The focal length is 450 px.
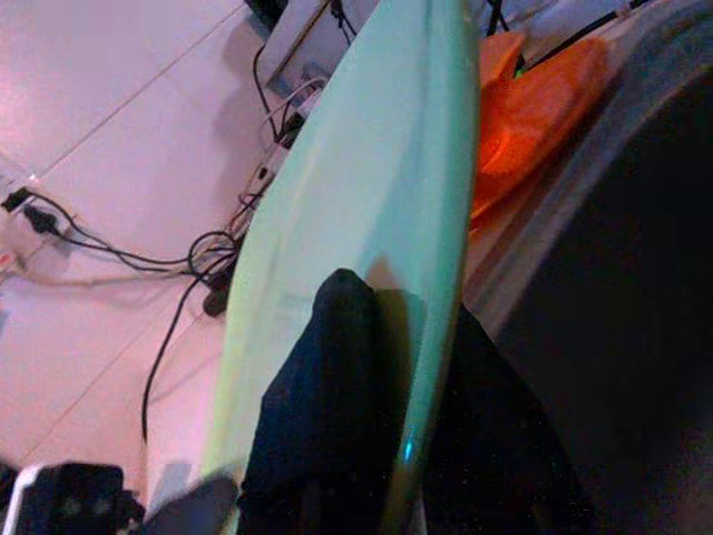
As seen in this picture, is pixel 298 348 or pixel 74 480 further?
pixel 74 480

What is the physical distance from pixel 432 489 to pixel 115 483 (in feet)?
0.797

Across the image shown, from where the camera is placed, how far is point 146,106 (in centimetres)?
74.4

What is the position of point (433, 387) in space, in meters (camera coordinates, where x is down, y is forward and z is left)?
(0.018, 0.064, -0.011)

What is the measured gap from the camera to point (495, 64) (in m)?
0.313

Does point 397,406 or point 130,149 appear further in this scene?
point 130,149

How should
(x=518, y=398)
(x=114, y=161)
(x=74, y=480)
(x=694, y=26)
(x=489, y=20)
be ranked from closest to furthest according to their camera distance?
(x=518, y=398) → (x=74, y=480) → (x=694, y=26) → (x=489, y=20) → (x=114, y=161)

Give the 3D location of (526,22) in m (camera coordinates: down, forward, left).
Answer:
(-0.228, 0.422, -0.163)

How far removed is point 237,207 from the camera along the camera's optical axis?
81.5 centimetres

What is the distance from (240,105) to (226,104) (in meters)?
0.024

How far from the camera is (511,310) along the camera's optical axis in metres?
0.218

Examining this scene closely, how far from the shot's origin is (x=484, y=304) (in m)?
0.228

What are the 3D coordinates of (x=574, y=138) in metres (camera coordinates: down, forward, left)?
(-0.077, 0.279, -0.138)

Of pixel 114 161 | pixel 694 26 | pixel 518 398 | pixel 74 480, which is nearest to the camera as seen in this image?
pixel 518 398

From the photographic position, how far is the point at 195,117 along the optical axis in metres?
0.778

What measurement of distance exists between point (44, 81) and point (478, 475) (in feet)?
2.805

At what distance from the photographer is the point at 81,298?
2.333 feet

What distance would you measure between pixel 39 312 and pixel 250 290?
0.626 m

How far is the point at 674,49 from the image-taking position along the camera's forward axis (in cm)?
27.0

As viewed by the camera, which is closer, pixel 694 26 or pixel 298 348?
pixel 298 348

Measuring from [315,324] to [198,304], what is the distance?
0.754 meters

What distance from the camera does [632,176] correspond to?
0.243m
